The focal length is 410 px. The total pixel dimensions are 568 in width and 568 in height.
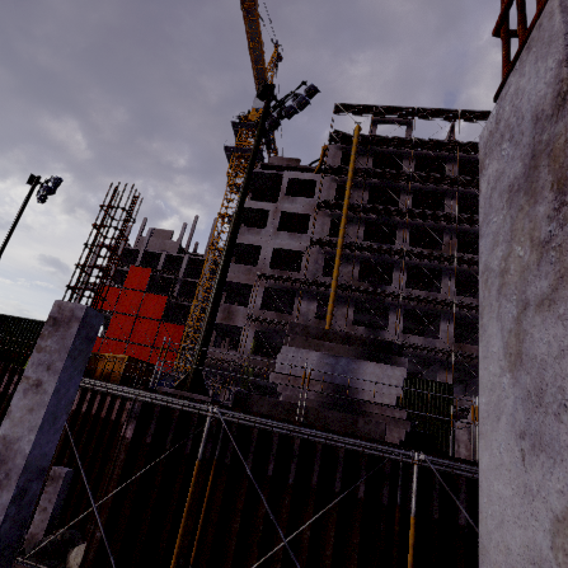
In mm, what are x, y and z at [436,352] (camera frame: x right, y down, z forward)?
(11727, 5211, 33176)

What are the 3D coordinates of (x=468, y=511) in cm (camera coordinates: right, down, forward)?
(375, 466, 904)

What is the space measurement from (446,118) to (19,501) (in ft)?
150

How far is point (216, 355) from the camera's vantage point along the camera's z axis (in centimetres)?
3482

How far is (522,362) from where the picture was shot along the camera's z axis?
1.08 metres

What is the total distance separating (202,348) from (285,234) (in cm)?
2849

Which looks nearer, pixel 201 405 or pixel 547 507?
pixel 547 507

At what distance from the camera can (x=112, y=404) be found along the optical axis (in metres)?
18.3

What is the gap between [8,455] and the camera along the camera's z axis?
18.5ft

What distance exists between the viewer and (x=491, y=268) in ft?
4.56

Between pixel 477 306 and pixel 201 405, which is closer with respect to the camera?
pixel 201 405

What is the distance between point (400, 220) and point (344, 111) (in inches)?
511

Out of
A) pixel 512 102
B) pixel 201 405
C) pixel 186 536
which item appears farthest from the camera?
pixel 186 536

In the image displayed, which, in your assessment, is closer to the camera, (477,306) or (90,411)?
(90,411)

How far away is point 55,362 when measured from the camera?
239 inches

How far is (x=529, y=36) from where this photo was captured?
4.71 ft

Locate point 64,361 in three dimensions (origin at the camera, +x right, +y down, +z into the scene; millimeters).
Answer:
(-3390, 1174, 6069)

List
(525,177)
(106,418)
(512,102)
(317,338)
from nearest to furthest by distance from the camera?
(525,177)
(512,102)
(317,338)
(106,418)

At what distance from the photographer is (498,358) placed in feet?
4.06

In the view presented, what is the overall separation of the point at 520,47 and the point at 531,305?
1.02 metres

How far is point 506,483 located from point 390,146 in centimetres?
4361

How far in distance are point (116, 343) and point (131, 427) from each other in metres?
53.6

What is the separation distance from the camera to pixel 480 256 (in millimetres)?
1507
